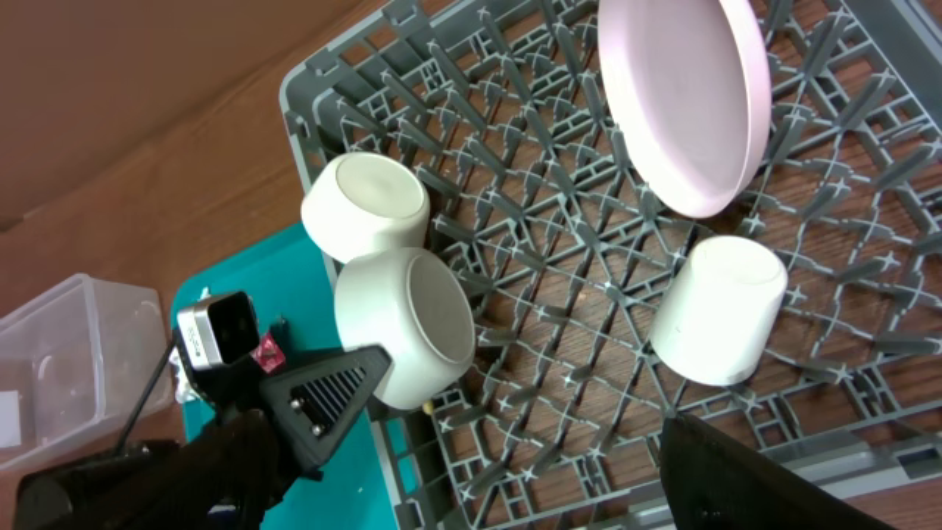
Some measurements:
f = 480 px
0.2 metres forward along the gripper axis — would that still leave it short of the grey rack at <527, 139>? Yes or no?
yes
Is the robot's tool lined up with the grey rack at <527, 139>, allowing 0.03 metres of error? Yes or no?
no
